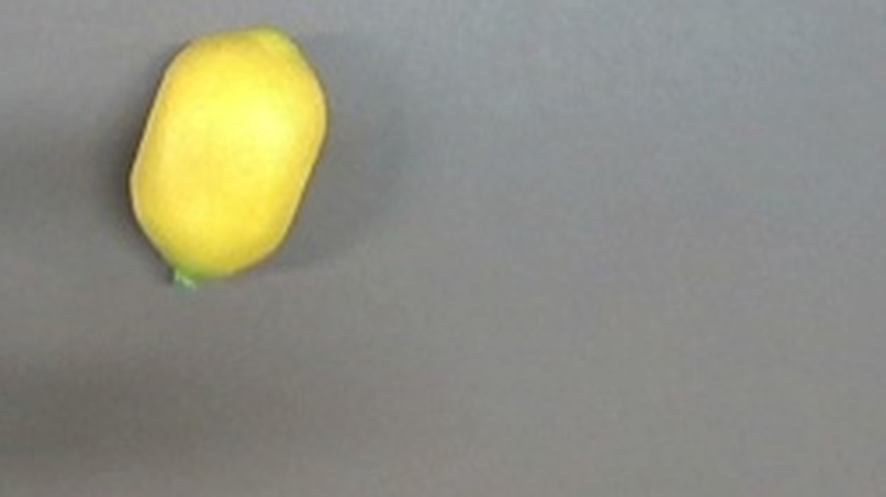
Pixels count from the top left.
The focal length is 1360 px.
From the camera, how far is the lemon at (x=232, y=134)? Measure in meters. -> 0.442
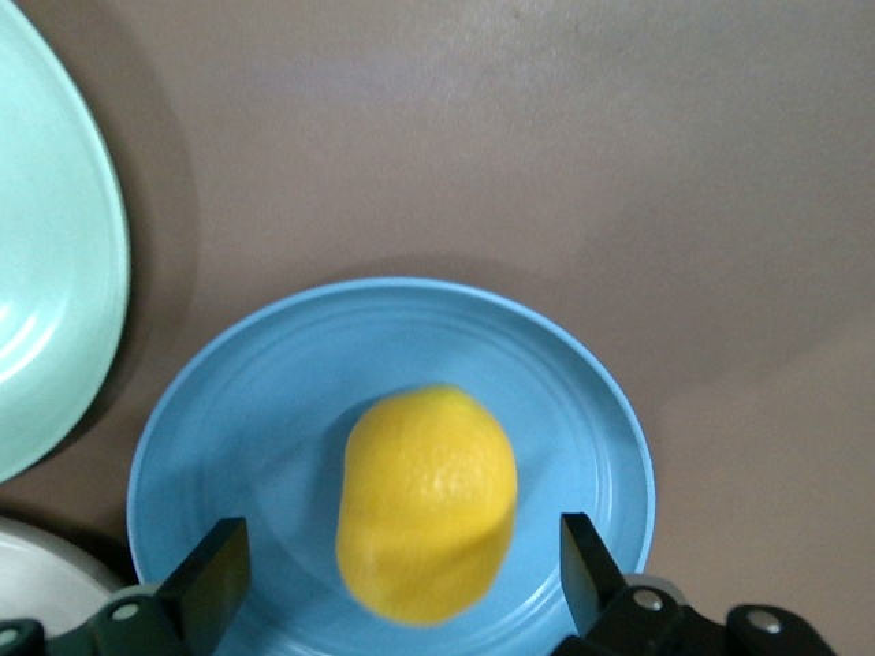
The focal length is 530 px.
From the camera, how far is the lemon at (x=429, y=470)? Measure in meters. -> 0.176
